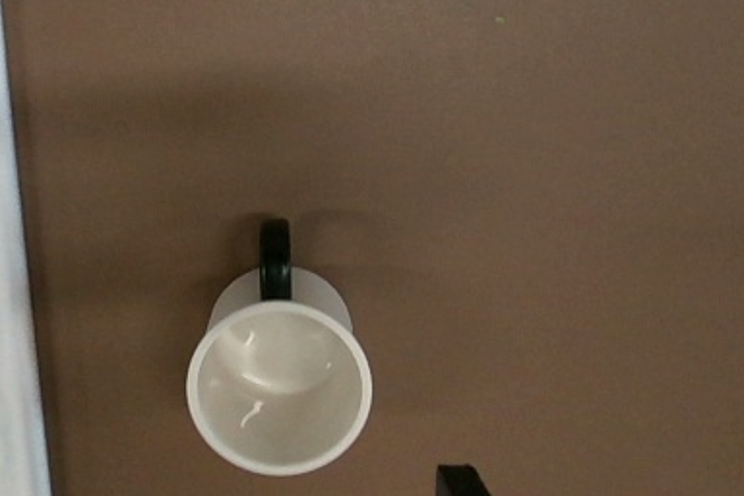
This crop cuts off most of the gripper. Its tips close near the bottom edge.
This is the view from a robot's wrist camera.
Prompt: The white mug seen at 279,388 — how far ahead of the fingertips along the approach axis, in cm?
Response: 30.0 cm

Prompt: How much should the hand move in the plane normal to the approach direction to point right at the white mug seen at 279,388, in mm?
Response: 23 mm right / 90 mm down

